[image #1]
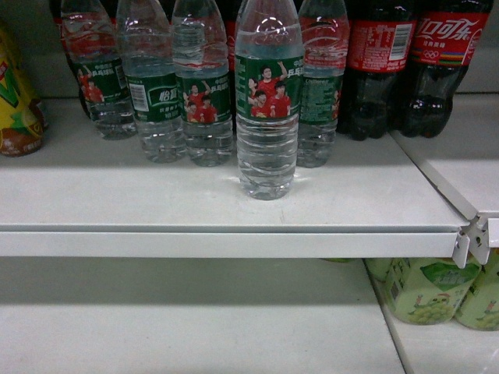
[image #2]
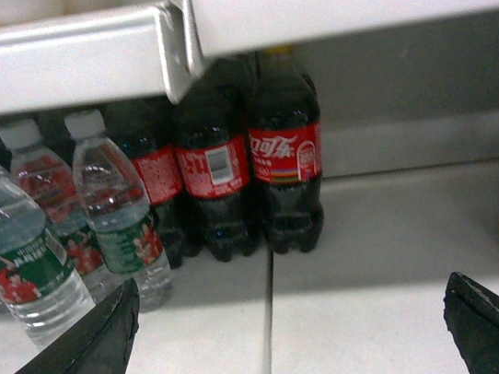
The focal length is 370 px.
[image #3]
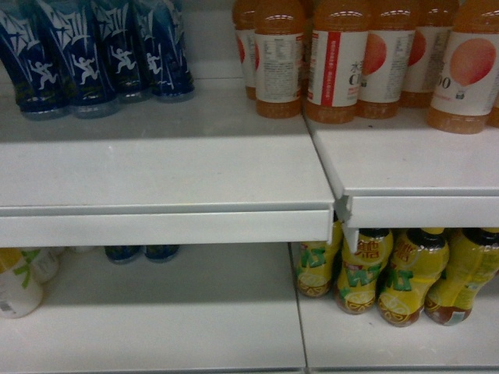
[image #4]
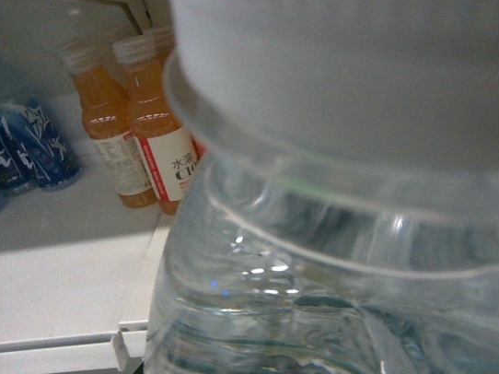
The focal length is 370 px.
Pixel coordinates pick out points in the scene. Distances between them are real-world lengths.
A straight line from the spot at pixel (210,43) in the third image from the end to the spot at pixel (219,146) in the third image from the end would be 8.8 inches long.
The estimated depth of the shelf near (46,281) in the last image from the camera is 16.1 inches.
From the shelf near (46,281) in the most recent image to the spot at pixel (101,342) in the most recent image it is 5.0 inches.
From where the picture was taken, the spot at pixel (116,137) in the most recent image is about 17.1 inches away.
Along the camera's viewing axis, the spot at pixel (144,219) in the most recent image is 18.5 inches out.
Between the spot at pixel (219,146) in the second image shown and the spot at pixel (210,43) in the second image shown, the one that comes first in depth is the spot at pixel (210,43) in the second image shown.
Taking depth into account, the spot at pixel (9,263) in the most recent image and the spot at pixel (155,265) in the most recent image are 8.3 inches apart.
